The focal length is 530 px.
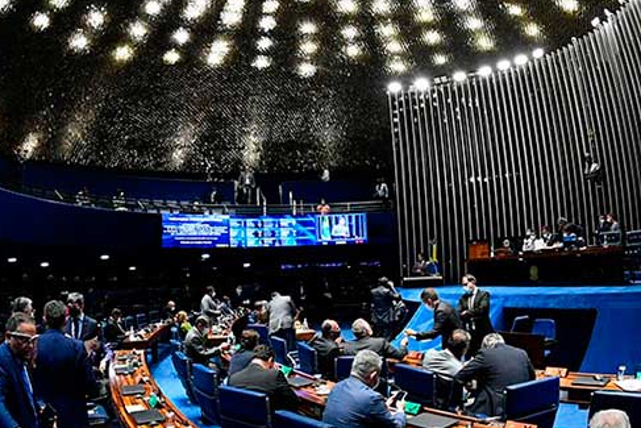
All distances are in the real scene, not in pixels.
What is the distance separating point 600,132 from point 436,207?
5089 mm

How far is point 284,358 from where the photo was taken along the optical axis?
25.6 feet

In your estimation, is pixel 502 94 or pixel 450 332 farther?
pixel 502 94

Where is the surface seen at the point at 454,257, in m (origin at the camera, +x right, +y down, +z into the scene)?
(4.32, 1.43, 17.18)

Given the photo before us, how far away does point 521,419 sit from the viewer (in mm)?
4237

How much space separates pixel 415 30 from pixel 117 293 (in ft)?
47.4

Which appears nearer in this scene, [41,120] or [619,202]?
[619,202]

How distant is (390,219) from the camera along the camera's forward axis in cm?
2109

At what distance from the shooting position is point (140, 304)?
20.0m

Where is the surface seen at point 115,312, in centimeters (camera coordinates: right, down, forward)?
(-453, 219, 1146)

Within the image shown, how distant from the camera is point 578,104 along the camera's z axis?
48.9 ft

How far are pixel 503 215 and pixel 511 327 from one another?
7.29 metres

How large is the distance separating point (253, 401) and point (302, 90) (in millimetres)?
19493

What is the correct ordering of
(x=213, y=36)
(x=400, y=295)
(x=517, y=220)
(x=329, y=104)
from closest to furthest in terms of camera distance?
1. (x=400, y=295)
2. (x=517, y=220)
3. (x=213, y=36)
4. (x=329, y=104)

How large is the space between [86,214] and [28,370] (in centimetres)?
1358

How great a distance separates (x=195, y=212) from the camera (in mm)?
19069

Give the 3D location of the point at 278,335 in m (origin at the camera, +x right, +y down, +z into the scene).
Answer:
(-0.80, 2.32, 9.95)

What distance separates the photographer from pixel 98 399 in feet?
20.8

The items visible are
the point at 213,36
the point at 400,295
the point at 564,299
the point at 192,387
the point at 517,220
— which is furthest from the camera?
the point at 213,36

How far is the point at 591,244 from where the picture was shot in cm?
1437

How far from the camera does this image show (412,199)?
17.6 metres

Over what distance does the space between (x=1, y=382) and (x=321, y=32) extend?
59.4 ft

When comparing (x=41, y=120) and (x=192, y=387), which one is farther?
(x=41, y=120)
